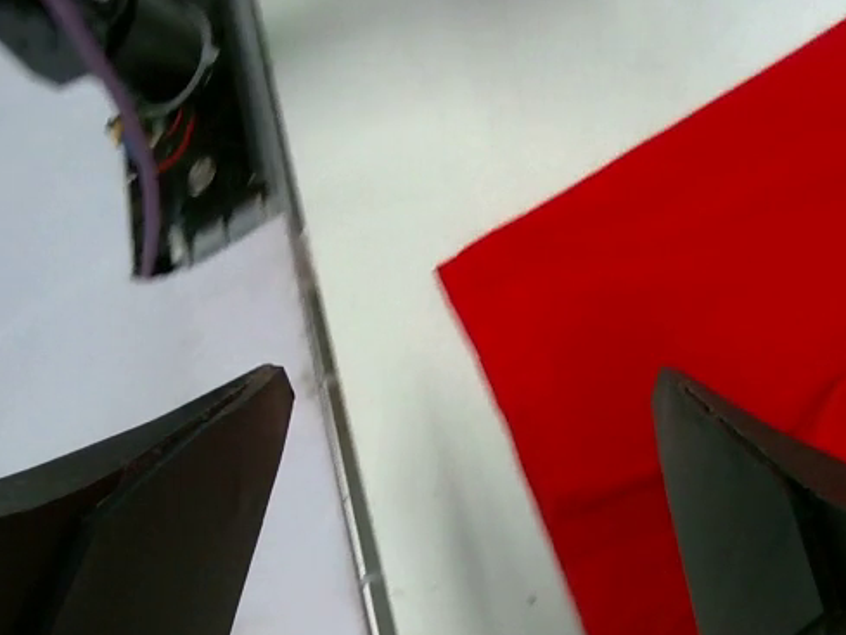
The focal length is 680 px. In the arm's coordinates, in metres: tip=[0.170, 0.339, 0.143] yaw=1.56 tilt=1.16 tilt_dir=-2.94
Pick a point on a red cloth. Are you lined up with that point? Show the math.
Red cloth: at (775, 279)
Spot straight below the gripper: (628, 417)
Error right in the image ≈ 0.057 m
Error up in the image ≈ 0.049 m
Image right, in the arm's axes = (cos(yaw), sin(yaw)) = (cos(1.56), sin(1.56)) = (0.011, 1.000)
Image up, in the arm's axes = (-sin(yaw), cos(yaw)) = (-1.000, 0.011)
Move = error right × image right + error up × image up = 0.057 × (0.011, 1.000) + 0.049 × (-1.000, 0.011) = (-0.048, 0.058) m
Goal = tip + move = (0.170, 0.339) + (-0.048, 0.058) = (0.122, 0.397) m
Length of the move = √((-0.048)² + 0.058²) = 0.075 m
Lined up (within 0.02 m)? 0.075 ≥ 0.02, so no
